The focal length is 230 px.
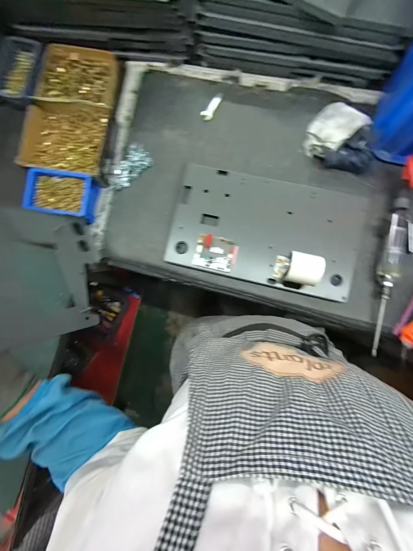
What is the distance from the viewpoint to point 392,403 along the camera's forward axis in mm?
208

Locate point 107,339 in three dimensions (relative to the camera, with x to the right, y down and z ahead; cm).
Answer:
(-45.5, 29.9, 103.4)

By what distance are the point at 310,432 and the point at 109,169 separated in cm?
64.8

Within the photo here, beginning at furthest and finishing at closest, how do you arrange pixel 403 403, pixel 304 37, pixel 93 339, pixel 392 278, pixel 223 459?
pixel 93 339
pixel 304 37
pixel 392 278
pixel 403 403
pixel 223 459

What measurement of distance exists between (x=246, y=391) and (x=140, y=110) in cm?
70.7

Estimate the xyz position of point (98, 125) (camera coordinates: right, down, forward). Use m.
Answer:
(-0.265, -0.359, 0.594)

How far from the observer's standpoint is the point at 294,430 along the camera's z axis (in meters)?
0.177

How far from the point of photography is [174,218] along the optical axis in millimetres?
556

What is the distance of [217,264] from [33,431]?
1.356 ft

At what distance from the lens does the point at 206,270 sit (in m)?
0.538

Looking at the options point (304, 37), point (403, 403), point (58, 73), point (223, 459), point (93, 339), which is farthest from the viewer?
point (93, 339)

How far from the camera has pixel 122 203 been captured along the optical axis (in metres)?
0.582

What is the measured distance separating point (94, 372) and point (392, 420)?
1.114 m

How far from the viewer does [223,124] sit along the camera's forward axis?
581mm

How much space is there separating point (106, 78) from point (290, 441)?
2.713 ft

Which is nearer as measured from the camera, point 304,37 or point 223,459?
point 223,459

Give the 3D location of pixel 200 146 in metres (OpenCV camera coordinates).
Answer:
(-0.016, -0.304, 0.584)

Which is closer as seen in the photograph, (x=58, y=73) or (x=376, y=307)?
(x=376, y=307)

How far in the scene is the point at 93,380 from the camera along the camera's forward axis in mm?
1015

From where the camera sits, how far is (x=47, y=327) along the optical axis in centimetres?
44.8

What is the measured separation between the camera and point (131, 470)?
18.4cm

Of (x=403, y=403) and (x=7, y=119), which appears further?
(x=7, y=119)

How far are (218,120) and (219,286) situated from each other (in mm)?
396
